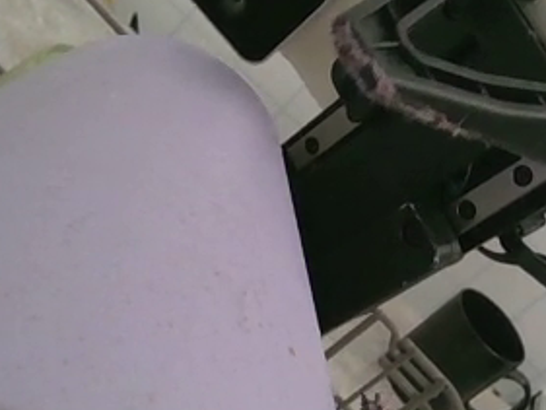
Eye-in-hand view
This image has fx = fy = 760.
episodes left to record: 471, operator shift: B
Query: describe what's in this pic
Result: A large pale lavender object fills the left side, with dark hardware that has bolted metal strips on the right, and a black mug beside a wire rack at the lower right.
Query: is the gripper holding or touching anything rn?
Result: I can't tell from this view, since a large smooth object blocks much of the frame and no clear grasp is visible.
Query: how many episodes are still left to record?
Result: There are 471 episodes left to record.
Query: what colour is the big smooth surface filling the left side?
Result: Pale lavender
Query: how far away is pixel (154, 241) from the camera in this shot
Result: 8.5 cm
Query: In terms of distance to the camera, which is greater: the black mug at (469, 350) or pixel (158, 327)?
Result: the black mug at (469, 350)
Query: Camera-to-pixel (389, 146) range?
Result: 22.6 cm
